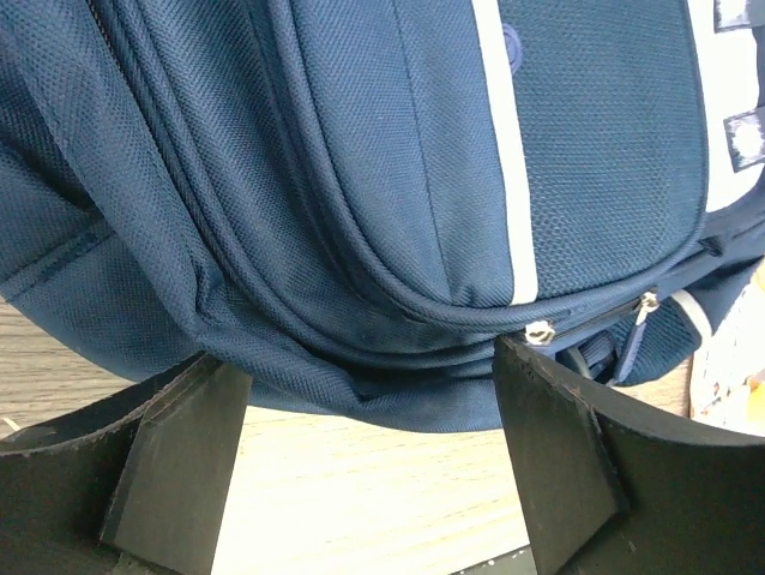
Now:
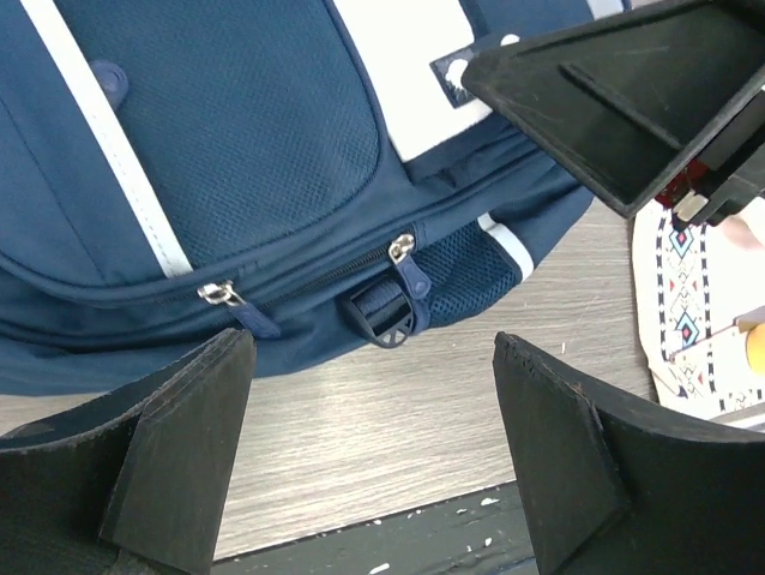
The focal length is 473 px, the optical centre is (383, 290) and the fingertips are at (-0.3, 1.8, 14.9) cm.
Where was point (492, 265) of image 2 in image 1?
[676, 332]
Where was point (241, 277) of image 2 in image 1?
[566, 318]
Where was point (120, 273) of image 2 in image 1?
[472, 291]
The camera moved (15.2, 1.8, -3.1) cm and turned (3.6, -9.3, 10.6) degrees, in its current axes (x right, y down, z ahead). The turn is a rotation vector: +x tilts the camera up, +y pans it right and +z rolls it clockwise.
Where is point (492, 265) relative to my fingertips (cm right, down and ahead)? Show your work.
In image 1: (676, 332)
Lens distortion: small
Corrected for the turn = (676, 332) rotated by (-3.6, 9.3, -10.6) degrees = (803, 300)
Disparity in x = 803 − 492 = 311 px
Pixels from centre = 803 − 383 = 420 px
Depth = (focal length × move right − pixels from centre × move ahead) ÷ disparity = (473 × 15.2 − 420 × (-3.1)) ÷ 311 = (7189.6 − (-1302)) ÷ 311 = 8491.6 ÷ 311 = 27.3 cm
Right of the camera = (x − centre x) × depth ÷ focal length = (492 − 383) × 27.3 ÷ 473 = 6.3 cm
Down from the camera = (y − centre y) × depth ÷ focal length = (265 − 290) × 27.3 ÷ 473 = -1.4 cm
From the fingertips = (right, down, depth) − fingertips = (6.3, -1.4, 27.3) − (-0.3, 1.8, 14.9) = (6.6, -3.2, 12.4) cm
Between the fingers? no
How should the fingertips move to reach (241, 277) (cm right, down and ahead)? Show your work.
In image 1: (566, 318)
Lens distortion: small
Corrected for the turn = (566, 318) rotated by (-3.6, 9.3, -10.6) degrees = (667, 307)
Disparity in x = 667 − 241 = 426 px
Pixels from centre = 667 − 383 = 284 px
Depth = (focal length × move right − pixels from centre × move ahead) ÷ disparity = (473 × 15.2 − 284 × (-3.1)) ÷ 426 = (7189.6 − (-880.4)) ÷ 426 = 8070 ÷ 426 = 18.9 cm
Right of the camera = (x − centre x) × depth ÷ focal length = (241 − 383) × 18.9 ÷ 473 = -5.7 cm
Down from the camera = (y − centre y) × depth ÷ focal length = (277 − 290) × 18.9 ÷ 473 = -0.5 cm
From the fingertips = (right, down, depth) − fingertips = (-5.7, -0.5, 18.9) − (-0.3, 1.8, 14.9) = (-5.4, -2.3, 4.0) cm
Between the fingers? no
